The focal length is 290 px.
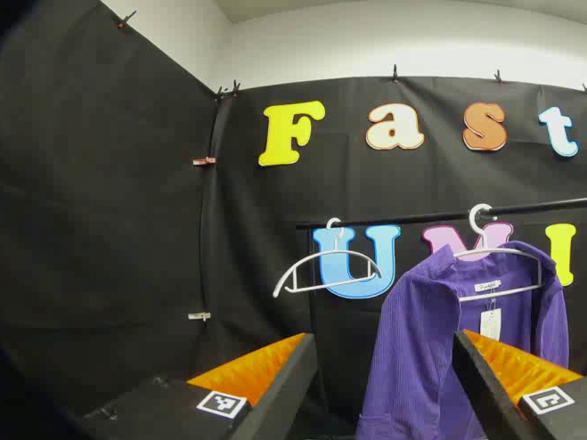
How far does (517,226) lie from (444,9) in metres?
1.874

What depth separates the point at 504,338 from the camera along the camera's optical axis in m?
0.404

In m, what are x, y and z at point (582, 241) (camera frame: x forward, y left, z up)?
(0.662, -1.072, -0.124)

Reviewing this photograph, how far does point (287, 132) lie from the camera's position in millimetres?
1187

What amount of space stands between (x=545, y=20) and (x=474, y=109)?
5.322ft

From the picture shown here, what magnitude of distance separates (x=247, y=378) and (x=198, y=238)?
1154 millimetres

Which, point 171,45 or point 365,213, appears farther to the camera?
point 171,45

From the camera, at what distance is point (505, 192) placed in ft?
2.828

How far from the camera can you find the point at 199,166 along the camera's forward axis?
4.027ft

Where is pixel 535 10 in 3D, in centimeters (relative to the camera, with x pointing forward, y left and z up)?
(100.9, -173.6, 197.3)

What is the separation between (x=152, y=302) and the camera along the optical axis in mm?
919

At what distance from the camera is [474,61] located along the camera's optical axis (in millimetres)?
1192

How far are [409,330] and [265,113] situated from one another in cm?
116.4

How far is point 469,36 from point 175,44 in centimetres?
197.7

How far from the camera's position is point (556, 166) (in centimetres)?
77.1

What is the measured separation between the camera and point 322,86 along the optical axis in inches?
46.43

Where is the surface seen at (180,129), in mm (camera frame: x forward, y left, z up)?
(1103, 512, 413)

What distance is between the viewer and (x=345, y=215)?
3.518 feet

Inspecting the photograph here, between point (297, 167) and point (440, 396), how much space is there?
1.019 metres

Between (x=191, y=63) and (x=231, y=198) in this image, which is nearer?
(x=231, y=198)
